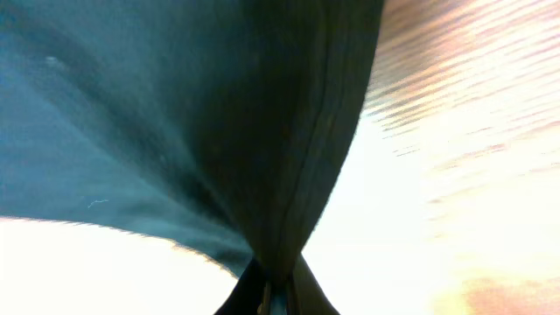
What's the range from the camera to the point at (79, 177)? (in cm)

Approximately 14.0 cm

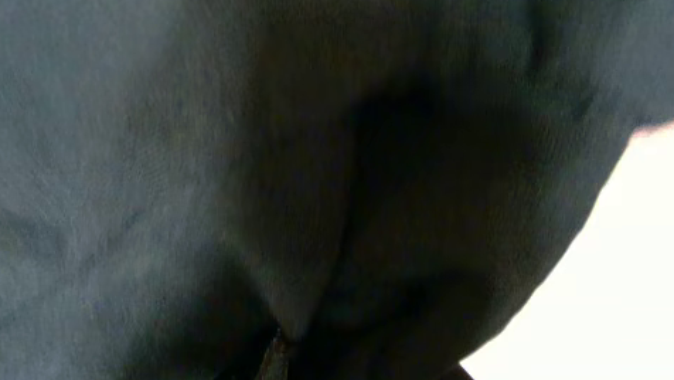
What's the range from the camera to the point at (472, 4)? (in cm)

Approximately 7.3 cm

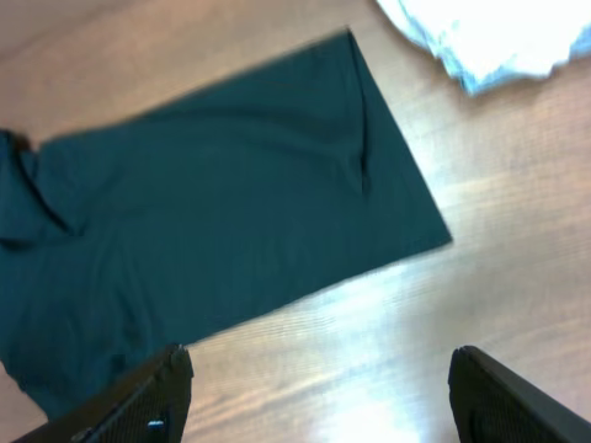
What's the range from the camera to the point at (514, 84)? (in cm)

Approximately 41.3 cm

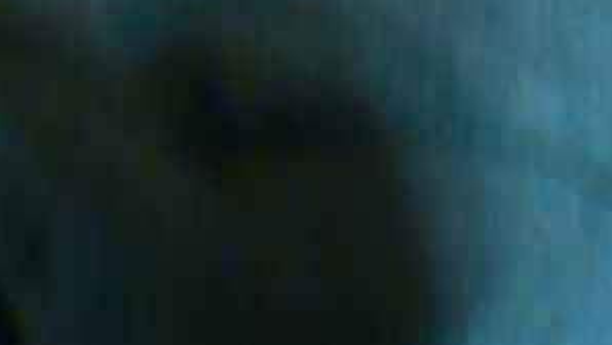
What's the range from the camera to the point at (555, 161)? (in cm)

Approximately 14.3 cm

